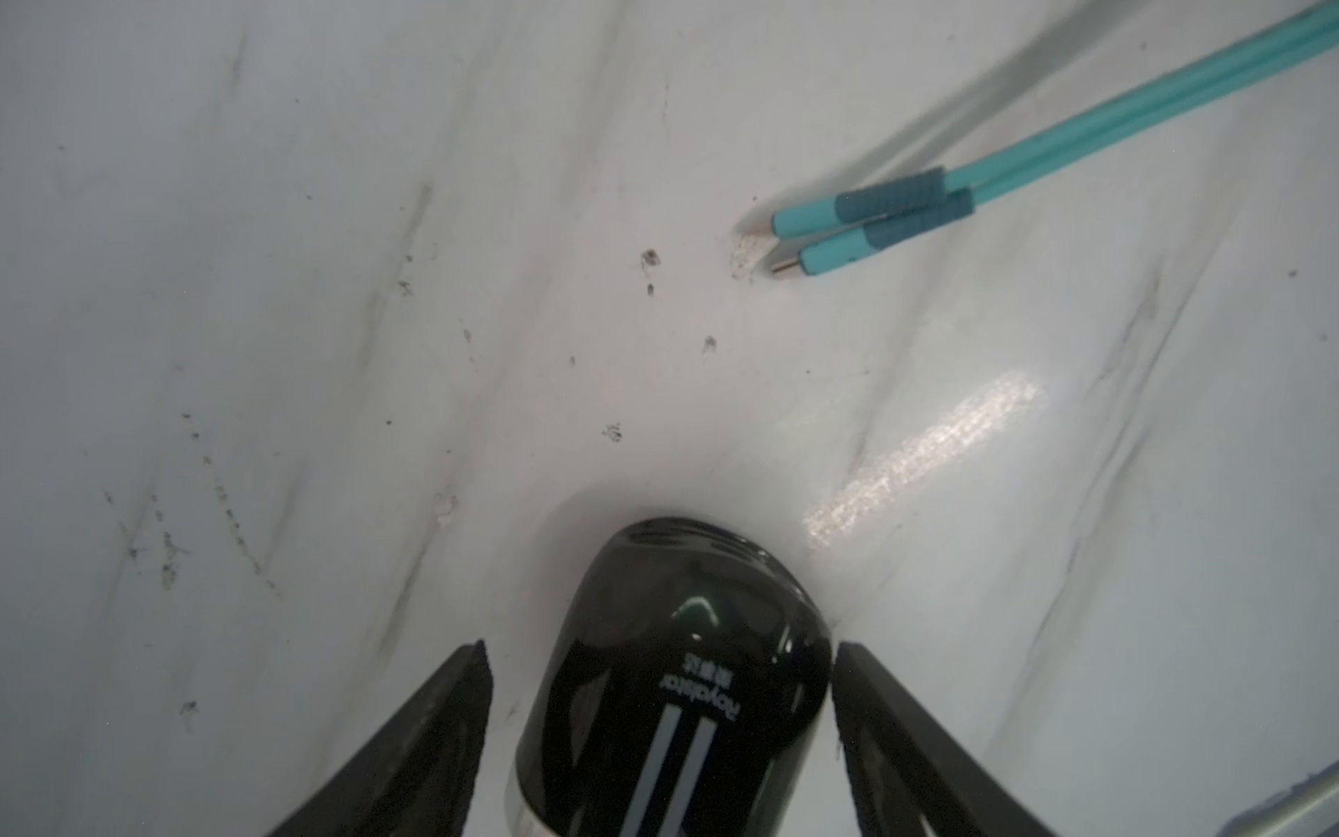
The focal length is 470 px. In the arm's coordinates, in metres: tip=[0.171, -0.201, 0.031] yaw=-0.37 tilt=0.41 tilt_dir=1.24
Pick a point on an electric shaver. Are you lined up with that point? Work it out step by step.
Electric shaver: at (674, 681)
Where the gripper would land: (664, 673)
Gap right in the picture ≈ 0.002 m
Gap up in the picture ≈ 0.004 m
Picture right, in the arm's axes = (cos(yaw), sin(yaw)) = (cos(-0.37), sin(-0.37)) = (0.932, -0.362)
Picture up, in the arm's axes = (-sin(yaw), cos(yaw)) = (0.362, 0.932)
Move = gap right · picture right + gap up · picture up = 0.002 · (0.932, -0.362) + 0.004 · (0.362, 0.932) = (0.003, 0.003) m
Target = tip + move = (0.171, -0.201) + (0.003, 0.003) = (0.174, -0.198) m
Distance to move = √(0.003² + 0.003²) = 0.004 m
Lined up (within 0.02 m)? 0.004 < 0.02, so yes
